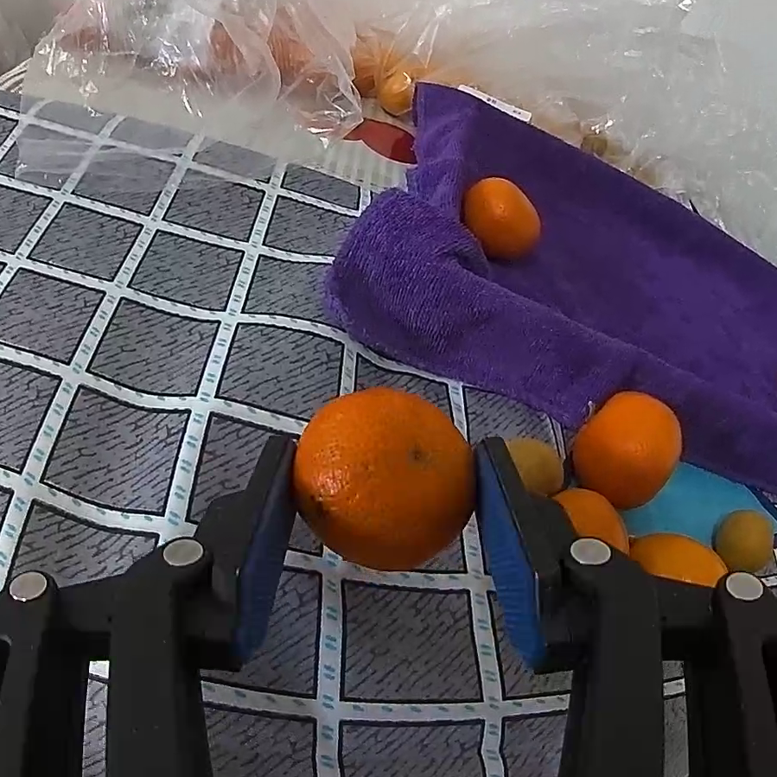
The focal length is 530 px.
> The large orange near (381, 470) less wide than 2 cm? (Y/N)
N.
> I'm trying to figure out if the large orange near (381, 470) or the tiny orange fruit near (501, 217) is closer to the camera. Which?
large orange
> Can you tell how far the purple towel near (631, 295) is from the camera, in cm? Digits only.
28.4
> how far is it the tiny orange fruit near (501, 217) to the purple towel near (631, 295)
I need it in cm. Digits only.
10.6
